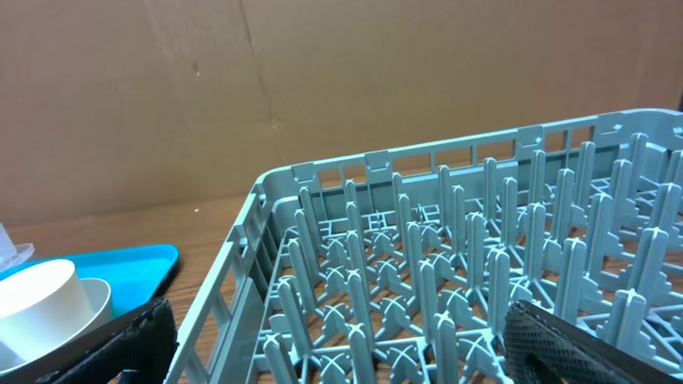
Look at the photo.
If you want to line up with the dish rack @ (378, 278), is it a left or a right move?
right

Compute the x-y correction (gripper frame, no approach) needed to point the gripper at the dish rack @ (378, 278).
right: 4.0 centimeters, down: 16.2 centimeters

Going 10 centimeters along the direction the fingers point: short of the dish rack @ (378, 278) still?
yes

